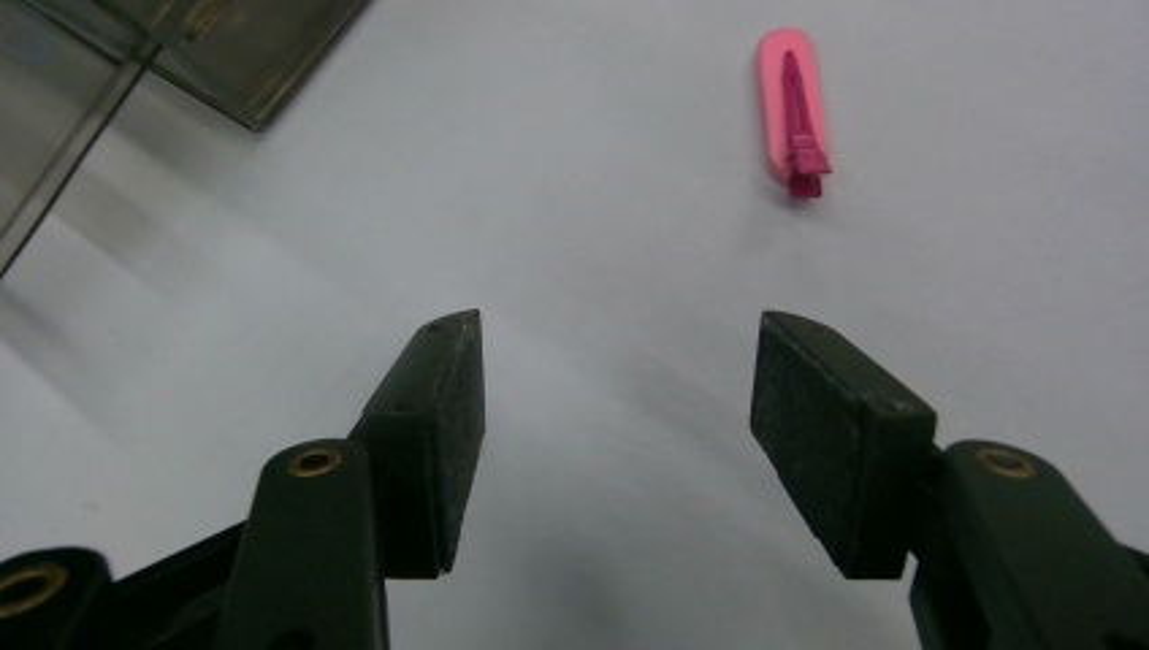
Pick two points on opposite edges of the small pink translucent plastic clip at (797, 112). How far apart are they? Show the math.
Real size ≈ 1.4 cm
Edge pixels: (765, 118), (821, 109)
Size in the image = √((821 - 765)² + (118 - 109)²) = 57 px
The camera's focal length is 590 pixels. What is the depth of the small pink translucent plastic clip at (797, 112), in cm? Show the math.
Depth = focal length · real size / size in the image = 590 · 1.4 / 57 = 14.5 cm
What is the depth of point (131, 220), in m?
0.176
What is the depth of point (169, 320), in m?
0.165
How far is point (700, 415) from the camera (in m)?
0.140
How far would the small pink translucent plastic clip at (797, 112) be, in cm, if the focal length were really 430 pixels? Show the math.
Depth = focal length · real size / size in the image = 430 · 1.4 / 57 = 10.6 cm
